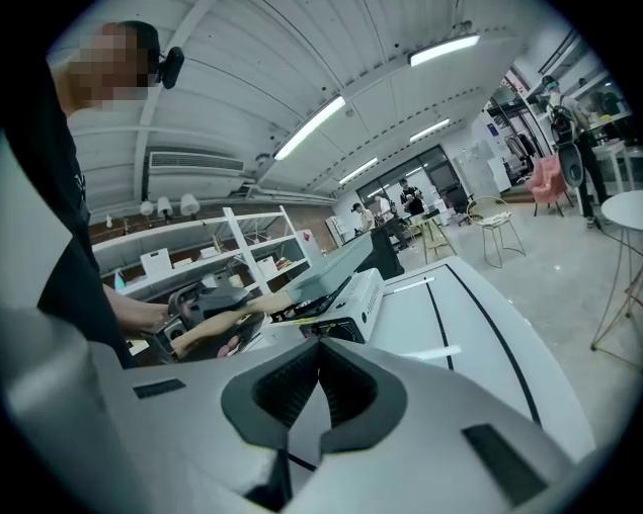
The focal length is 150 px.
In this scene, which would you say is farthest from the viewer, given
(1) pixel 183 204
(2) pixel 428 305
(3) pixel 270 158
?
(3) pixel 270 158

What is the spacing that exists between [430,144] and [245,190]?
17.117 ft

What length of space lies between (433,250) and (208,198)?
400.0cm

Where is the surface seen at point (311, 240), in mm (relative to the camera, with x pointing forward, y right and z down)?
(2809, -187, -308)

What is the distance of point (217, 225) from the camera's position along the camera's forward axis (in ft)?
5.077

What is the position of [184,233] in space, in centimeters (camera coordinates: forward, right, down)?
(127.2, -141.5, -25.5)

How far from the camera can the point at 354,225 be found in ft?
14.837

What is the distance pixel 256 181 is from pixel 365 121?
7.737 ft

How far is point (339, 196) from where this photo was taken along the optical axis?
4.634 m

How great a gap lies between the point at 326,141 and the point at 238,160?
1703 mm

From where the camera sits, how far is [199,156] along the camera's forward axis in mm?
1333

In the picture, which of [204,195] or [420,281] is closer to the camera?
[420,281]

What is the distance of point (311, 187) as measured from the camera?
13.221ft

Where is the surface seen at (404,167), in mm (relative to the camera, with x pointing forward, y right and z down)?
(3921, 2487, -2707)

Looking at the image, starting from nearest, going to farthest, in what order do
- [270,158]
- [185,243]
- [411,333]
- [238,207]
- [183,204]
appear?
[411,333]
[183,204]
[185,243]
[270,158]
[238,207]

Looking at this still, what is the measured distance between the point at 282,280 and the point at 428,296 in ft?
8.267

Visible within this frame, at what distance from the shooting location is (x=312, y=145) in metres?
2.516

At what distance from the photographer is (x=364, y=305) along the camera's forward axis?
0.995 ft

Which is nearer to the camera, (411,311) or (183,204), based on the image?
(411,311)

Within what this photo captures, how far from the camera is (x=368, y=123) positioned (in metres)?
2.429

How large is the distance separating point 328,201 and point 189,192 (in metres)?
3.690

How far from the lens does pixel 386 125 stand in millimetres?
2632

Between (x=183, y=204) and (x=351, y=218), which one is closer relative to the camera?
(x=183, y=204)
